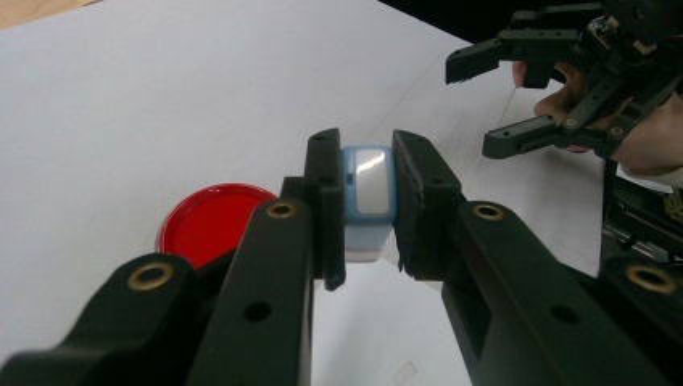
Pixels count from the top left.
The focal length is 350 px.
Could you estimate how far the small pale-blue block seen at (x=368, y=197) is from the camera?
About 10.3 centimetres.
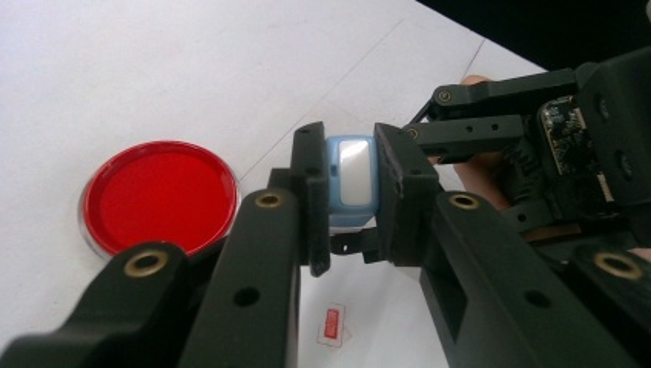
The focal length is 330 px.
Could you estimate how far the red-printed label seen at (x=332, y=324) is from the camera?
About 17.9 centimetres.
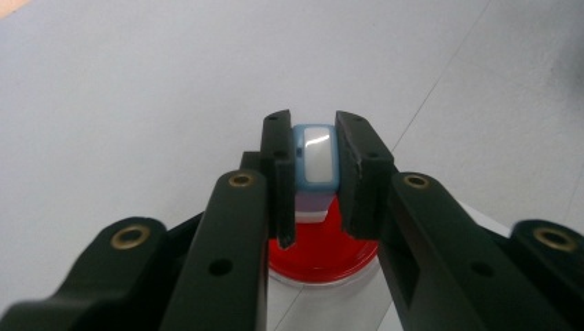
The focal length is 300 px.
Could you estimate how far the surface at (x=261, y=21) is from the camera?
About 22.0 centimetres.
